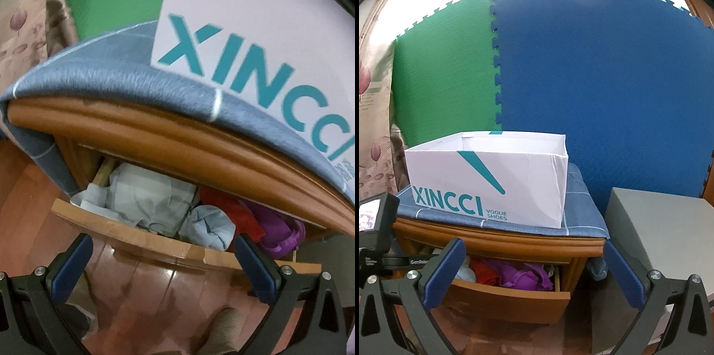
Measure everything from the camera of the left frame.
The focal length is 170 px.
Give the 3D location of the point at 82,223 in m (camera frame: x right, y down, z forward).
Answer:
(-0.080, 0.039, 0.122)

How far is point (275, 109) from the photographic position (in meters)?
0.102

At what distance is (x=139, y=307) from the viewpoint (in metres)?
0.378

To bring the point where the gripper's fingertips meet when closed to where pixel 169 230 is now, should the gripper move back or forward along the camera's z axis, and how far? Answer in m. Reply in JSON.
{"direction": "forward", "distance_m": 0.089}

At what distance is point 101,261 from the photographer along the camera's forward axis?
16.63 inches

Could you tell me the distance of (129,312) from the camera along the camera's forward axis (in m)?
0.363

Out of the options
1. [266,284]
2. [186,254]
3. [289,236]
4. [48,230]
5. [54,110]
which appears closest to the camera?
[266,284]

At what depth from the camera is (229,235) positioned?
0.172m

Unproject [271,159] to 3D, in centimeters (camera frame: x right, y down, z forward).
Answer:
(6.0, -1.2, 9.5)

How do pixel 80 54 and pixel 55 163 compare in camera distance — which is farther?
pixel 55 163

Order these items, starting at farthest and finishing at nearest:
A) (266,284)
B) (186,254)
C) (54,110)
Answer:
(186,254) > (54,110) > (266,284)

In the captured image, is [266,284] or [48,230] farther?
[48,230]

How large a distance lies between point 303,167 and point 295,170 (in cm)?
1.1

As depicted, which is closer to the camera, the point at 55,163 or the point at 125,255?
the point at 55,163

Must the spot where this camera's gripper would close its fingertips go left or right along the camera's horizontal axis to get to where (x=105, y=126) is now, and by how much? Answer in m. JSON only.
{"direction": "left", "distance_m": 0.031}

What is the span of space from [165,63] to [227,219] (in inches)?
6.61

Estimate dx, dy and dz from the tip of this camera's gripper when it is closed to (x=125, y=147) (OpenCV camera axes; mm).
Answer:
(-20, -59, -32)

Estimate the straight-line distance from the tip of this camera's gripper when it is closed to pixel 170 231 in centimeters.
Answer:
9.5

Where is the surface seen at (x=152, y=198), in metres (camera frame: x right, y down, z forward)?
(-0.034, 0.028, 0.224)

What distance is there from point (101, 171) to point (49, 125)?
0.147 metres

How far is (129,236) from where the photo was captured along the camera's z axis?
12.6 centimetres

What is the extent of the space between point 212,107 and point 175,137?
0.026 m

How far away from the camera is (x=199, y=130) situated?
8.9 cm

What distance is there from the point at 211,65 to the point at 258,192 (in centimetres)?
9.1

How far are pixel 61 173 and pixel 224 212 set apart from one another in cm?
24.2

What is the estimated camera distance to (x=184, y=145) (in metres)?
0.093

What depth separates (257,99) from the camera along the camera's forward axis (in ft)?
0.333
